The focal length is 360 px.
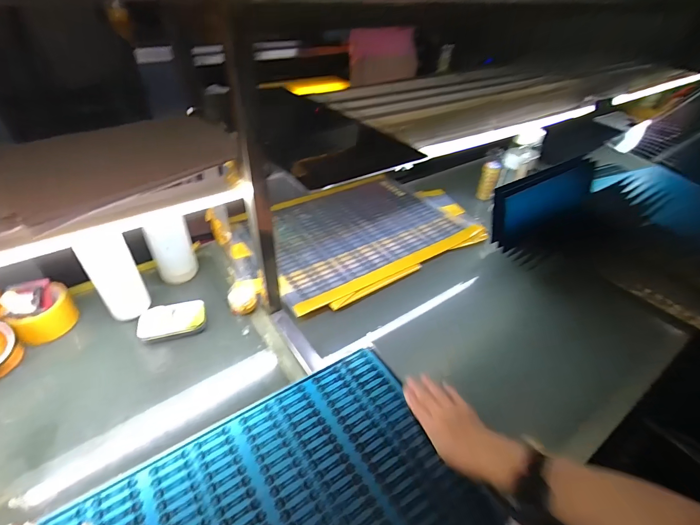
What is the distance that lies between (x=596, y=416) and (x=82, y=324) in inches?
46.99

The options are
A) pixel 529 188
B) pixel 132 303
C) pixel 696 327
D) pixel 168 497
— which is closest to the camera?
pixel 168 497

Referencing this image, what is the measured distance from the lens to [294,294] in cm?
74.1

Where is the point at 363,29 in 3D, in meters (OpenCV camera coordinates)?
(0.057, -1.030, 1.565)

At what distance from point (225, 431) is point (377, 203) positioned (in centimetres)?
70.6

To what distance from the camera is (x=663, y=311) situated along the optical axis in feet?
2.846

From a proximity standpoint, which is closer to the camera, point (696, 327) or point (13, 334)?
point (13, 334)

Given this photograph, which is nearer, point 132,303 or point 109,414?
point 109,414

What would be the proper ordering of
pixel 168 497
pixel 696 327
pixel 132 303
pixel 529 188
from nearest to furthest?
pixel 168 497, pixel 132 303, pixel 529 188, pixel 696 327

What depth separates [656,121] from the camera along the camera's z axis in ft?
3.420

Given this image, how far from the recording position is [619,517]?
0.394m

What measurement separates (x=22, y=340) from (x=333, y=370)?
20.76 inches

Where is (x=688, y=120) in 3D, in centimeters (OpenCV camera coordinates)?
(96.5, -40.4, 103.2)

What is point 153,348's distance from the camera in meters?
0.641

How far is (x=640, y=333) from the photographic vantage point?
3.429 feet

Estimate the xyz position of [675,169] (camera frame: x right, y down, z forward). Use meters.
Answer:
(0.828, -0.238, 0.923)

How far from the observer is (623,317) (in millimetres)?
1061

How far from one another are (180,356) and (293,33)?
1.619m

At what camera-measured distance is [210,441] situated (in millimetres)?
512

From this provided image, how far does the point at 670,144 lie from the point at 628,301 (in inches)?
19.11

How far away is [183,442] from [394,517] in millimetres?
309

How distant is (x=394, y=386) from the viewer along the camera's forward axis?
0.604 m
